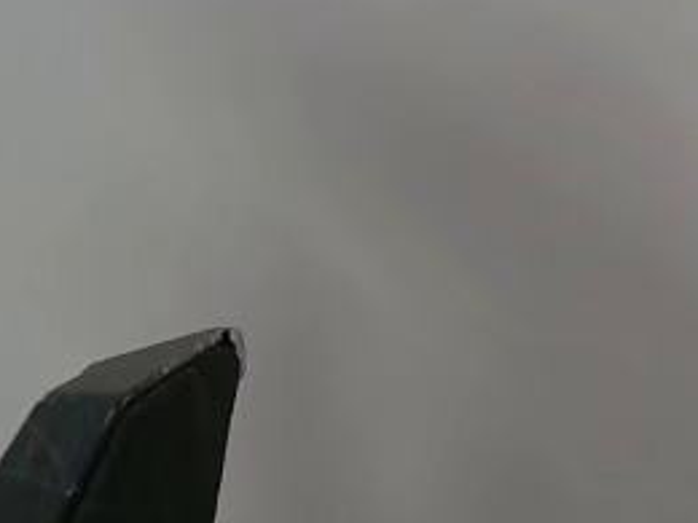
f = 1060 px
depth of the spot at pixel (84, 497)
Measure in centimetres. -> 7.0
Camera-wise, the spot at pixel (210, 489) or the spot at pixel (30, 486), which is closer? -> spot at pixel (30, 486)
Give the depth of the spot at pixel (140, 395) relative to the camera. Measure in centimetres. -> 7.9
Give me the depth of the spot at pixel (119, 427). Measure in centimetres. -> 7.5
The spot at pixel (132, 422) is how far from the camera (centimetres)? -> 7.7
distance from the spot at pixel (132, 422) to the spot at pixel (1, 468) (centimetres)? -> 0.9
Give me the range from the camera to the spot at pixel (1, 468). Measure in centimetres. -> 7.3
Roughly how far is the spot at pixel (119, 427) from the spot at pixel (210, 489) in the actual scene (centimetres)? -> 2.4
